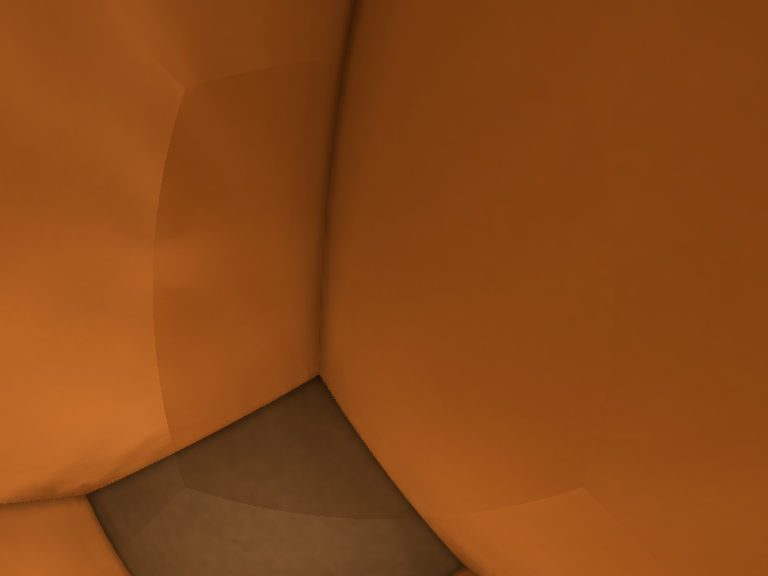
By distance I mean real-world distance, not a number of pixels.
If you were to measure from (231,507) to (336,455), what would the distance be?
0.381 meters

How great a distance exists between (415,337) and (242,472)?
837 millimetres

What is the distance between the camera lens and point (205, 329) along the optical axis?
0.256 metres

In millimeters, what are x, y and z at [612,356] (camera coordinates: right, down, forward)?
(77, 23, 77)

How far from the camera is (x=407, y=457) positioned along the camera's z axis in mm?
412

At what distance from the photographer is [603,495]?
95 mm

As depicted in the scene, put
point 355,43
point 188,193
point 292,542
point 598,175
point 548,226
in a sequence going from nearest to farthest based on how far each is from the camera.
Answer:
point 598,175 → point 548,226 → point 355,43 → point 188,193 → point 292,542

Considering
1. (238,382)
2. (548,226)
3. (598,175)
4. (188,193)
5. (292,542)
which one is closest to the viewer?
(598,175)

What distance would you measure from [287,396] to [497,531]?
2.377ft

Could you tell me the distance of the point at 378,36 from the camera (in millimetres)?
94

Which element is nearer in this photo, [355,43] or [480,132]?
[480,132]

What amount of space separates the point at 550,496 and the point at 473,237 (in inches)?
6.77

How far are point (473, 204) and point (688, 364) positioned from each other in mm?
94

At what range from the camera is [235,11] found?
0.222 ft

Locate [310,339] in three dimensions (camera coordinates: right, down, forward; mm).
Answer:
(-130, 91, 504)

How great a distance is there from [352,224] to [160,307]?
0.543ft

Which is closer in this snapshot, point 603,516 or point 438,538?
point 603,516

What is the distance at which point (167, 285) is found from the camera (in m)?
0.173

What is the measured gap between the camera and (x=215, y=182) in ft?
0.453

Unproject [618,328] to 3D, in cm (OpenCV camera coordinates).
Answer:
(7.4, 1.3, 7.2)

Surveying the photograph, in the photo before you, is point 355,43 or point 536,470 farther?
point 536,470

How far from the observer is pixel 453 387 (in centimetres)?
18.3

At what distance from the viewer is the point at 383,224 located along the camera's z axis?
166 millimetres
